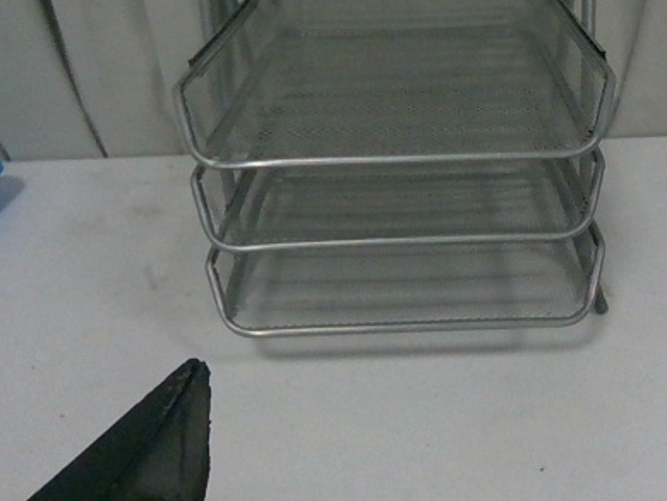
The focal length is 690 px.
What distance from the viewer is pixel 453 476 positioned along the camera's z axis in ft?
1.305

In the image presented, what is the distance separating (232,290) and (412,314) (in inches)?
5.35

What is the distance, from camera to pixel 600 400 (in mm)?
430

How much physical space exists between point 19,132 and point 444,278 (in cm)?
48.8

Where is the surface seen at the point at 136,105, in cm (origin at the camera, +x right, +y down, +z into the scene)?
(-20.2, -15.0, 72.0)

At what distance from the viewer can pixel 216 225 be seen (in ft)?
1.547

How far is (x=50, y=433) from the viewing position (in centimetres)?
45.6

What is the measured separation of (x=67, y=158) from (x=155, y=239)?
21.2cm

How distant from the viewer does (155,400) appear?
0.298ft

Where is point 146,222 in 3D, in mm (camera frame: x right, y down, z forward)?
(-171, -27, 652)

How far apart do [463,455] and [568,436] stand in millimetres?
66

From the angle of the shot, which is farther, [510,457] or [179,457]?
[510,457]

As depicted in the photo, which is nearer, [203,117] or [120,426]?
[120,426]

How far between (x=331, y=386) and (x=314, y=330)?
0.039 metres

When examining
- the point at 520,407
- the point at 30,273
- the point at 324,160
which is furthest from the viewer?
the point at 30,273

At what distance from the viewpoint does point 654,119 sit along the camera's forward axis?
2.303 ft

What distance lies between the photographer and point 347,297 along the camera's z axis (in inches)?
21.19

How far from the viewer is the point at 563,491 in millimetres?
381

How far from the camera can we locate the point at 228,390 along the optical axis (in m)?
0.471

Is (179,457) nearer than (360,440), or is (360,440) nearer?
(179,457)

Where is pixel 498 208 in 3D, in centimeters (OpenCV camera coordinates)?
(15.2, -3.9, 61.8)

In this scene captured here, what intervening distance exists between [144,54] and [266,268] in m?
0.269

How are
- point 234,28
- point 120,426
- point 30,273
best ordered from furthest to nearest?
point 30,273
point 234,28
point 120,426
